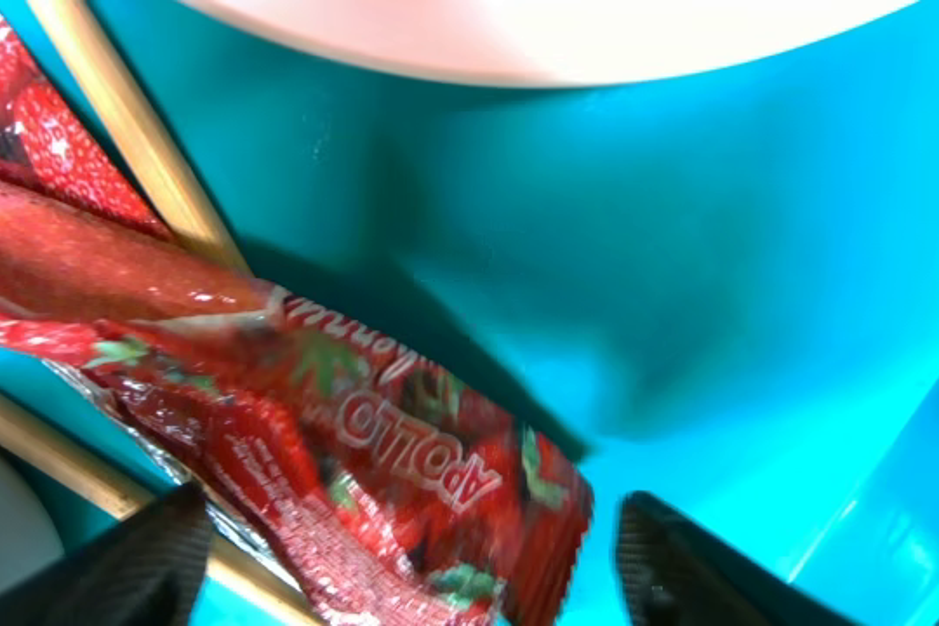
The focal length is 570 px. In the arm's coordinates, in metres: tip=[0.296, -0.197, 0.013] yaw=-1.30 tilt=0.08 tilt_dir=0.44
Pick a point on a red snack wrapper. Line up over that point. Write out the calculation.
Red snack wrapper: at (416, 503)
Where the gripper would land: (410, 514)
Offset right in the picture ~ 0.001 m
Offset up in the picture ~ 0.008 m
Picture right, in the arm's axes = (cos(yaw), sin(yaw)) = (cos(-1.30), sin(-1.30)) = (0.267, -0.964)
Picture up, in the arm's axes = (-sin(yaw), cos(yaw)) = (0.964, 0.267)
Move = offset right * picture right + offset up * picture up = 0.001 * (0.267, -0.964) + 0.008 * (0.964, 0.267) = (0.008, 0.001) m
New position = tip + move = (0.296, -0.197) + (0.008, 0.001) = (0.304, -0.196) m
Distance to move = sqrt(0.008**2 + 0.001**2) = 0.008 m
Lined up before moving (within 0.02 m)? 0.008 < 0.02, so yes
